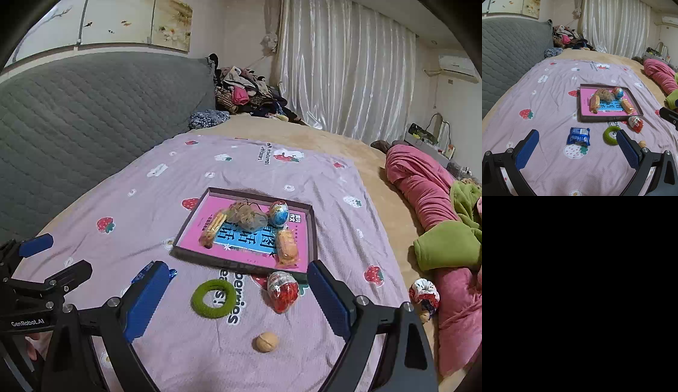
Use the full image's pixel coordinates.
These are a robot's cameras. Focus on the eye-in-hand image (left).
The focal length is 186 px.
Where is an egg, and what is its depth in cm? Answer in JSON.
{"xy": [278, 213], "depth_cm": 44.1}
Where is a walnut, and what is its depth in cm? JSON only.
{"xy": [267, 341], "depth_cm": 22.4}
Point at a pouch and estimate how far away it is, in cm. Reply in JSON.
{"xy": [250, 218], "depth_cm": 43.2}
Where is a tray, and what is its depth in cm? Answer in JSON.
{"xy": [313, 238], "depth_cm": 41.8}
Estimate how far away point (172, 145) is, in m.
0.835
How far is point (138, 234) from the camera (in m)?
0.411
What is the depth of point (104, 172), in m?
0.626
